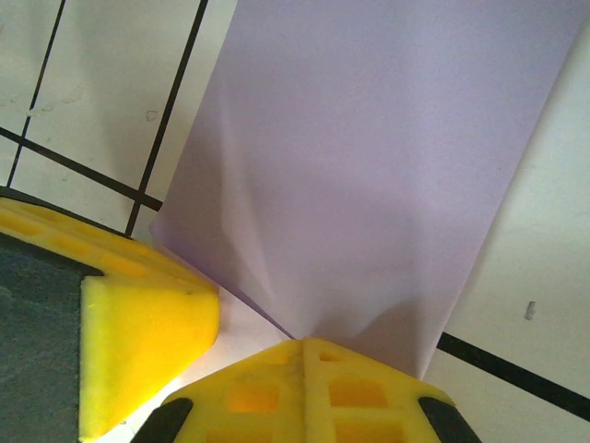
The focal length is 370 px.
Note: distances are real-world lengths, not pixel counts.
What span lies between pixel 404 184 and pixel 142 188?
9.5 cm

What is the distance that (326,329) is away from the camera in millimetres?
94

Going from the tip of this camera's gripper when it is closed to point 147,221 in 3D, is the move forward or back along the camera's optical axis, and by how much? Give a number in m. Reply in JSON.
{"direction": "forward", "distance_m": 0.039}

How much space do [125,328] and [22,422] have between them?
0.079 feet

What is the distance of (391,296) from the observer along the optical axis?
0.287 ft

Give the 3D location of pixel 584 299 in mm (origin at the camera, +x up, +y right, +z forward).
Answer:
(-14, 56, 70)

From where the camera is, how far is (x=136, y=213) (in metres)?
0.135

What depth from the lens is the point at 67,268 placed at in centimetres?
6.9

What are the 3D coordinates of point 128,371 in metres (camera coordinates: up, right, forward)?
(-0.031, -0.035, 0.077)

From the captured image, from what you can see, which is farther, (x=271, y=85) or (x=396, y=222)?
(x=271, y=85)

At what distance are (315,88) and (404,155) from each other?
0.034 meters

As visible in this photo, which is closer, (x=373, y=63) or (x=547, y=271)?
(x=547, y=271)

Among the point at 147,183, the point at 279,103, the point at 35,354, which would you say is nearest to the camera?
the point at 35,354

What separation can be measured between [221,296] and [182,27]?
0.099 meters

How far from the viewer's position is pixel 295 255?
101 mm

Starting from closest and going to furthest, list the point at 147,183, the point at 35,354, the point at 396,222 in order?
the point at 35,354
the point at 396,222
the point at 147,183

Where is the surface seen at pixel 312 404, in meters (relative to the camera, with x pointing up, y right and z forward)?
(-0.030, 0.003, 0.061)

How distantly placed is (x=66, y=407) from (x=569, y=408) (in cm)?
9.8

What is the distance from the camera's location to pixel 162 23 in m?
0.140

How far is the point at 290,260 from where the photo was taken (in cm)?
10.1

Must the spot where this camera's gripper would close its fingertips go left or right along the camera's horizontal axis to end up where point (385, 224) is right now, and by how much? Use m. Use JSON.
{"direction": "right", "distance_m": 0.020}

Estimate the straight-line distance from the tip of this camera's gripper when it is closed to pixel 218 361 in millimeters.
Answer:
31

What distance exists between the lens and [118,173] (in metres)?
0.143

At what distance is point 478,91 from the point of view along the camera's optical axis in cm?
8.3

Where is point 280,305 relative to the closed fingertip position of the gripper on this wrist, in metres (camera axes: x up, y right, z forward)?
(0.012, -0.006, 0.009)

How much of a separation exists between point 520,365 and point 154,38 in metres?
0.158
